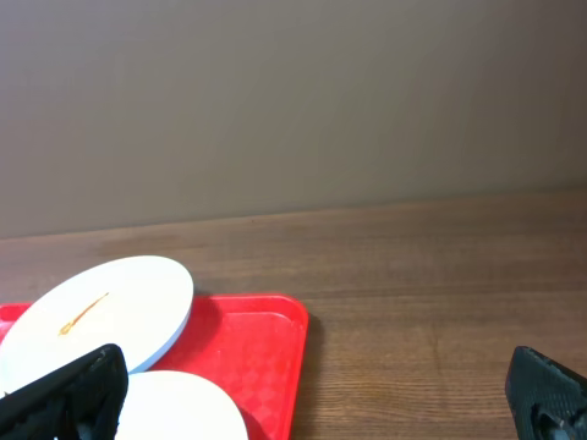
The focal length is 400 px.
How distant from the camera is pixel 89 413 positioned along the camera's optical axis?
83mm

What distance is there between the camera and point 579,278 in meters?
0.382

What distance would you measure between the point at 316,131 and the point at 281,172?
84 millimetres

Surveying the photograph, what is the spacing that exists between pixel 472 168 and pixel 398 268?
0.793ft

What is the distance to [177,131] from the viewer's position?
601 millimetres

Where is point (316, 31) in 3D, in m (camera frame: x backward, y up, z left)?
(-0.522, 0.250, -0.030)

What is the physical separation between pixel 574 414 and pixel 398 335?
298 millimetres

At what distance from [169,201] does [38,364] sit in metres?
0.321

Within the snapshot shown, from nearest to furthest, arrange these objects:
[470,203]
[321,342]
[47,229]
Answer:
[321,342] → [470,203] → [47,229]

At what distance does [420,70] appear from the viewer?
1.738 ft

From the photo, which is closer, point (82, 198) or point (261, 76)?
point (261, 76)

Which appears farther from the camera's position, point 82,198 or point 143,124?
point 82,198

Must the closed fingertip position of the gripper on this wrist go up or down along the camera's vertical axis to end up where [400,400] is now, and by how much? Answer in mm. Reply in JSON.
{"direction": "down", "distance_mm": 101}

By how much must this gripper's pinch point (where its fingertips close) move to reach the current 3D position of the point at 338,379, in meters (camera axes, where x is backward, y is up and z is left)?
(-0.226, -0.095, -0.031)

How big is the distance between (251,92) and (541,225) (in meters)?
0.426

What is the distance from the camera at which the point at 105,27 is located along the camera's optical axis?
1.794 ft

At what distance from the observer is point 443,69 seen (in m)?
0.526

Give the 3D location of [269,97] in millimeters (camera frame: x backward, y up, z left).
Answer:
(-566, 175, 33)

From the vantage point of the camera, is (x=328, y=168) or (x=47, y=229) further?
(x=47, y=229)

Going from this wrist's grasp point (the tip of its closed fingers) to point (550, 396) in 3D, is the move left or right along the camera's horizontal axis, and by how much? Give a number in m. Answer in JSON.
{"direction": "right", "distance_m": 0.045}

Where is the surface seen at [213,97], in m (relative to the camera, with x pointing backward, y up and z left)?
(-0.574, 0.176, 0.114)

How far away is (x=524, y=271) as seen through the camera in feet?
1.334

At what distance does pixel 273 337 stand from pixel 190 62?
1.295 ft

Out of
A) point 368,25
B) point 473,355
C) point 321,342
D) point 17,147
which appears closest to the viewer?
point 473,355

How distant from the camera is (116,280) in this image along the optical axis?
46.6 cm

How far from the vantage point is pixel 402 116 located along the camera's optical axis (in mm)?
559

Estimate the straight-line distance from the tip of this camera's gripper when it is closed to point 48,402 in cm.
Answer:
5.4
